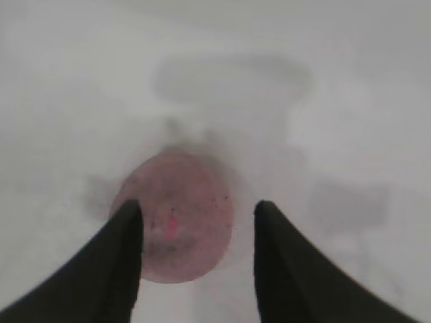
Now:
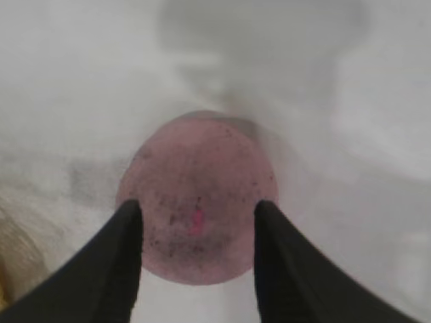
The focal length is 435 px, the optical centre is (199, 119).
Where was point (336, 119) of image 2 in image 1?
[278, 156]
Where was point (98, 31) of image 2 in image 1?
[96, 87]
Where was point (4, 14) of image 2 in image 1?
[21, 73]
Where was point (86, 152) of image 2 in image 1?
[81, 183]
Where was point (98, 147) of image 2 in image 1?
[91, 178]
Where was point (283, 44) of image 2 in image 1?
[238, 99]
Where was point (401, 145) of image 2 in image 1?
[327, 176]
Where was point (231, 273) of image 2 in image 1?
[197, 271]
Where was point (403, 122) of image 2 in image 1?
[327, 159]
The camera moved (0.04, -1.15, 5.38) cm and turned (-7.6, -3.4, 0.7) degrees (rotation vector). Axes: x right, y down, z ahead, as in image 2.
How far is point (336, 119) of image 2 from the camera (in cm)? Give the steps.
In image 1: (278, 156)
Lens distortion: small
With the camera's turn undone = (278, 156) rotated by (7.6, 3.4, -0.7) degrees = (305, 97)
Parallax in x = 305 - 336 = -31 px
Pixels from centre = 305 - 199 = 106 px
Depth = (focal length * move right - pixels from centre * move ahead) / parallax = (435 * 0.04 - 106 * 5.38) / (-31) = (17.4 - 570.28) / (-31) = -552.88 / (-31) = 17.8 cm
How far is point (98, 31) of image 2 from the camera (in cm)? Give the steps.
In image 1: (96, 87)
Lens distortion: small
With the camera's turn undone = (96, 87) rotated by (7.6, 3.4, -0.7) degrees = (121, 30)
Parallax in x = 121 - 98 = 23 px
Pixels from centre = 121 - 199 = -78 px
Depth = (focal length * move right - pixels from centre * move ahead) / parallax = (435 * 0.04 - (-78) * 5.38) / 23 = (17.4 - (-419.64)) / 23 = 437.04 / 23 = 19.0 cm
